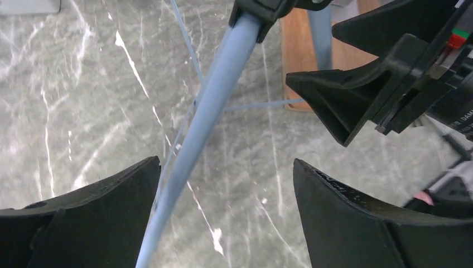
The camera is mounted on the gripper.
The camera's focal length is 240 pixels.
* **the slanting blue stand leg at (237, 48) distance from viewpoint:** 10.8 cm
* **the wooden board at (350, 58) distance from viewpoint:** 42.6 cm
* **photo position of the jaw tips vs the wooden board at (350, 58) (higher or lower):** lower
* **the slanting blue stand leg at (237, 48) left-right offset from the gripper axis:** 0.7 cm right
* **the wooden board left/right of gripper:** right
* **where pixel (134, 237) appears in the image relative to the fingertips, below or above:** below
